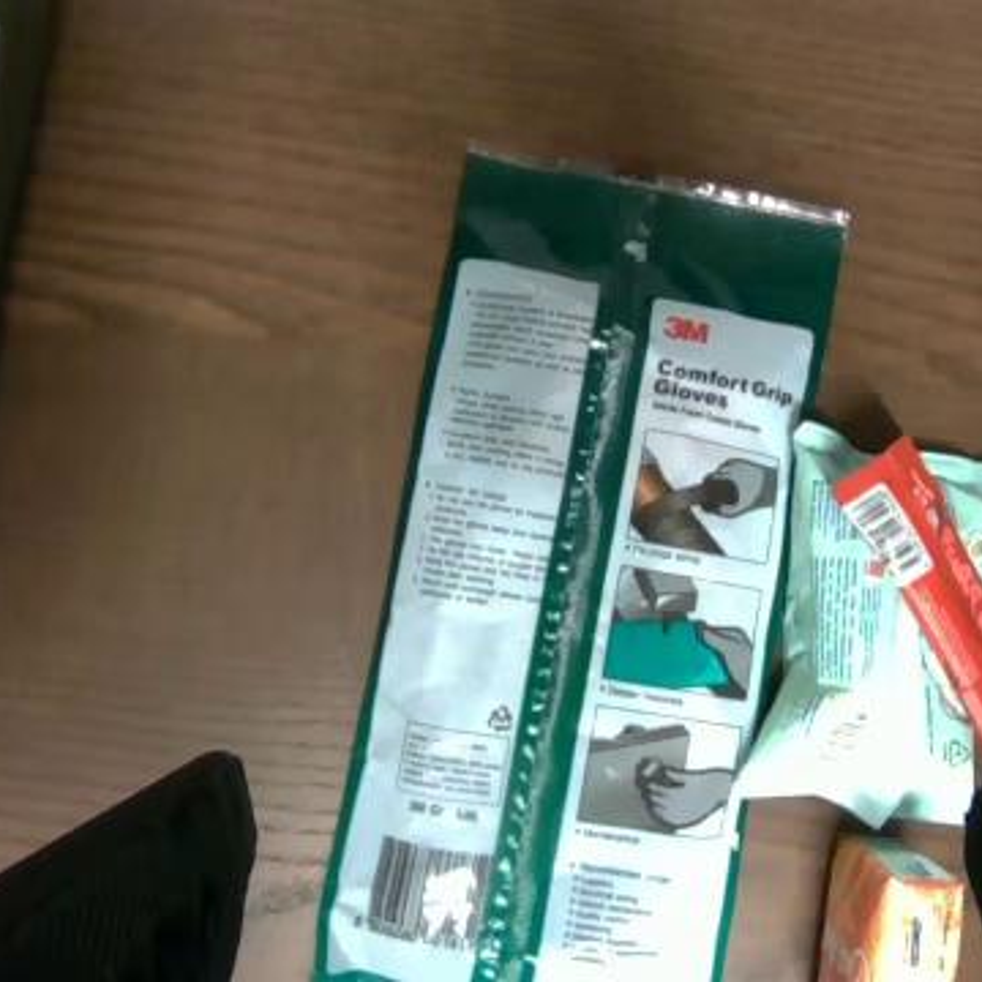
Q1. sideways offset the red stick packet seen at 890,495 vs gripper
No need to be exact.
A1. right 9 cm

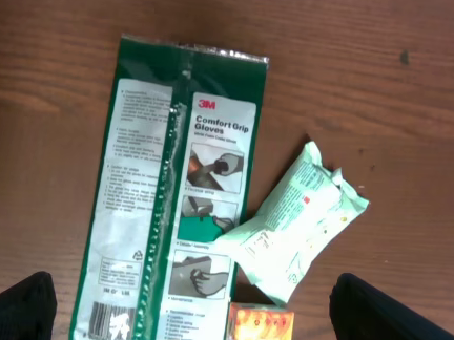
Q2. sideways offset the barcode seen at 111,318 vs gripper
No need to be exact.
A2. left 6 cm

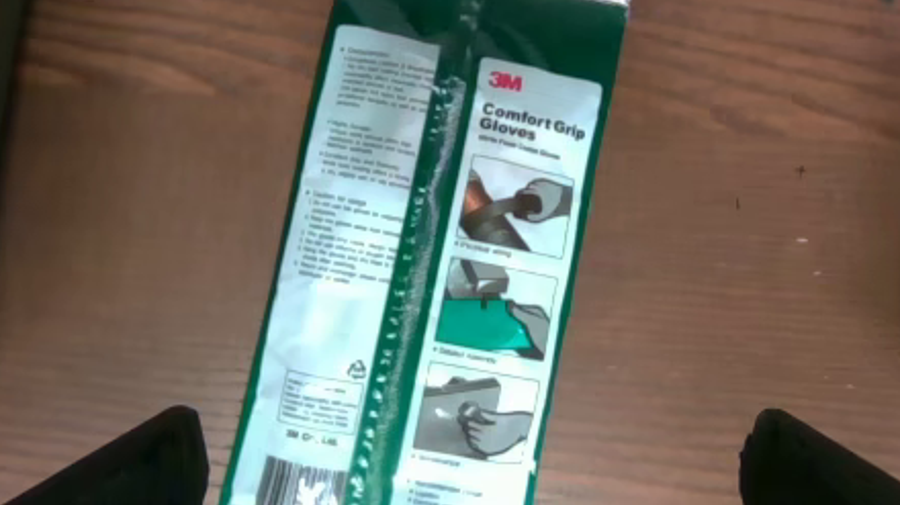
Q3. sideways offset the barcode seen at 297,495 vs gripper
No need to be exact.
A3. left 7 cm

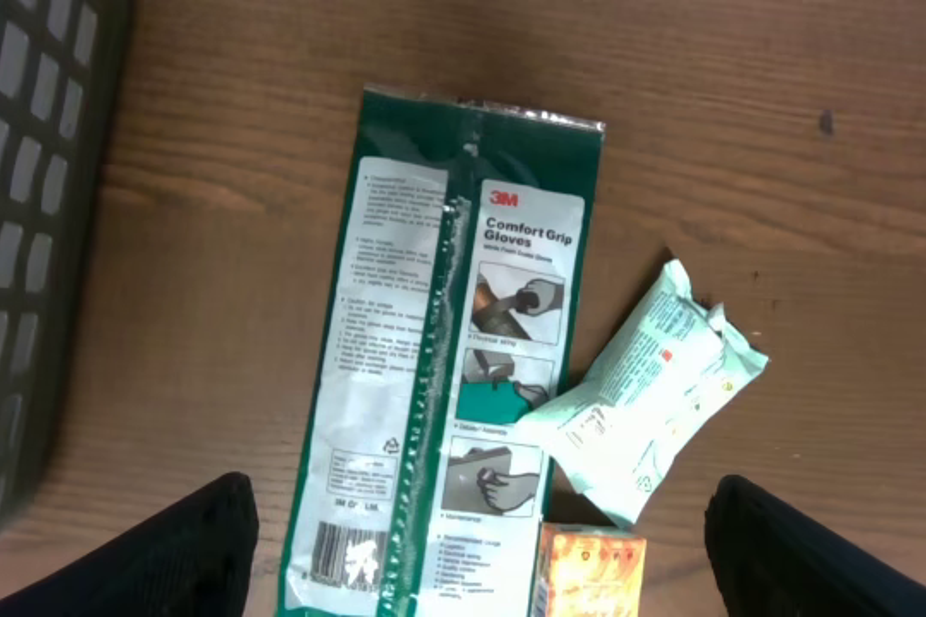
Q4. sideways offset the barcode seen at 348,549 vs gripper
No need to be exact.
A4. left 6 cm

